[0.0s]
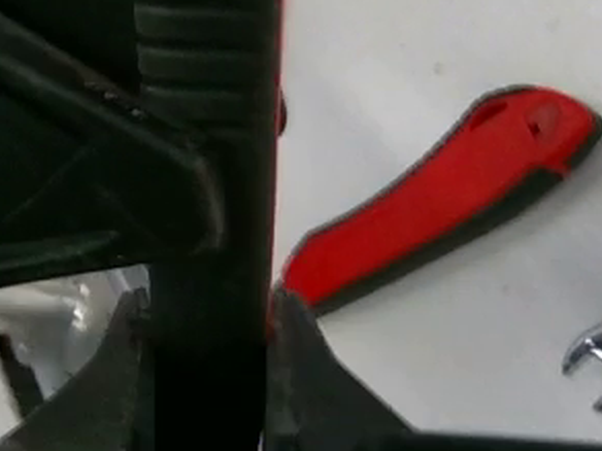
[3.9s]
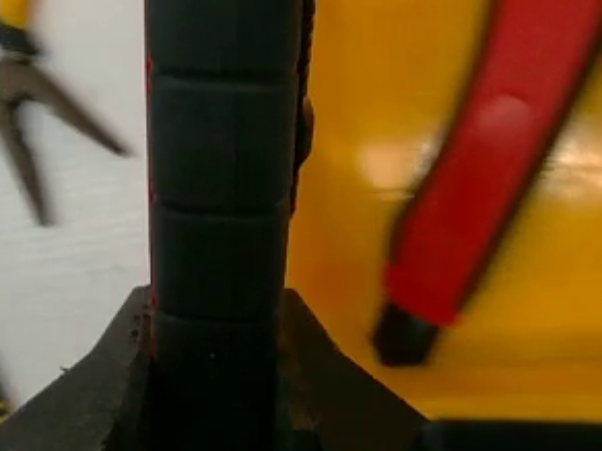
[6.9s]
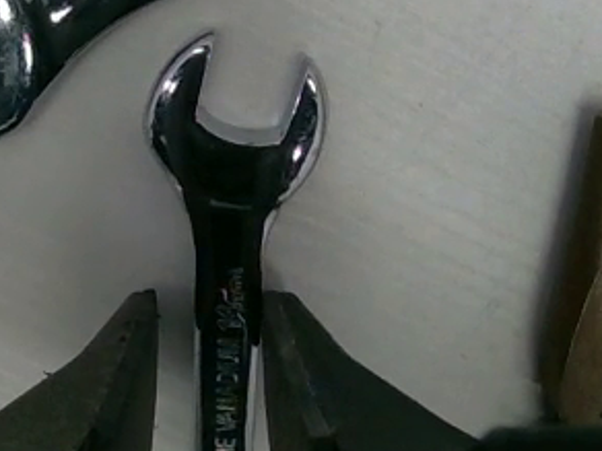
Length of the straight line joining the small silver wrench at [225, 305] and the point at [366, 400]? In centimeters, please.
Approx. 5.6 centimeters
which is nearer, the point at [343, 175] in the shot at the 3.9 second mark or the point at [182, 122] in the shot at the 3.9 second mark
The point at [182, 122] in the shot at the 3.9 second mark
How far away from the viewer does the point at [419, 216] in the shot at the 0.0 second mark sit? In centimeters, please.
Approx. 29.8 centimeters
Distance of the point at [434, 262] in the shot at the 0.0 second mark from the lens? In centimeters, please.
Approx. 31.2 centimeters
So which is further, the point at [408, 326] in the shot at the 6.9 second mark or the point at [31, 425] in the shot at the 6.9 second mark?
The point at [408, 326] in the shot at the 6.9 second mark
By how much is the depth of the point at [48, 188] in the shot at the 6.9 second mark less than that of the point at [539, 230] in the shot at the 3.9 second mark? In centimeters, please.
12.0 centimeters
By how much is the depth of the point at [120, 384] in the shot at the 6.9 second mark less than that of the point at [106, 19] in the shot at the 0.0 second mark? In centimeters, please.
2.9 centimeters
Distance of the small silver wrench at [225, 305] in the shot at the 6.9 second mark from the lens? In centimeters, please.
Approx. 14.7 centimeters
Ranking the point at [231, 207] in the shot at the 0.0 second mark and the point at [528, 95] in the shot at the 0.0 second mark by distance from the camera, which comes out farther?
The point at [528, 95] in the shot at the 0.0 second mark
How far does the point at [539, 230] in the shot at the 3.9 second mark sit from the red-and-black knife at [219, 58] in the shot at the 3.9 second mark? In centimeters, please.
Approx. 18.7 centimeters
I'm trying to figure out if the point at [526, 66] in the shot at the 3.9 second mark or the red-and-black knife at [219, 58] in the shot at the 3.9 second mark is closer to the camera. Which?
The red-and-black knife at [219, 58] in the shot at the 3.9 second mark
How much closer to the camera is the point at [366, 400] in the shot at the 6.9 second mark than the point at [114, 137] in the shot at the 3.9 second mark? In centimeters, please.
20.5 centimeters
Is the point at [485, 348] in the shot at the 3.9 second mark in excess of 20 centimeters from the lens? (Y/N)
Y
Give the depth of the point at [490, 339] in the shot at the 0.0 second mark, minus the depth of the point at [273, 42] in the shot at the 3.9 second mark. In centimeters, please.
20.5 centimeters
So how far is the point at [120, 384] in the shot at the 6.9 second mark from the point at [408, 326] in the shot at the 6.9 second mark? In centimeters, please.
Approx. 7.0 centimeters
